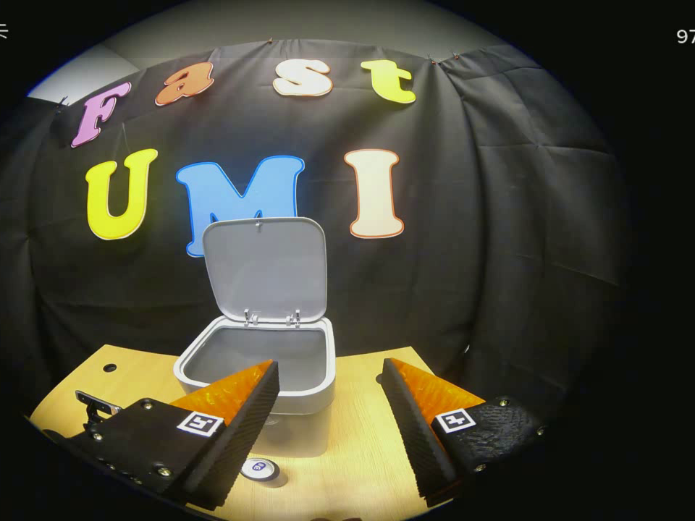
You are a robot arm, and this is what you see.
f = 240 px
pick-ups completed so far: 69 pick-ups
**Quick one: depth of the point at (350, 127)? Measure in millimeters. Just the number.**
569

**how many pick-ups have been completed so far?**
69 pick-ups

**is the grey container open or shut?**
it's open

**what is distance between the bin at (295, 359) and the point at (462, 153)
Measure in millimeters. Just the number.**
842

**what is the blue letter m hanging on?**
it's on the black curtain at the back.

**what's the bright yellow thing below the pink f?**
a letter u

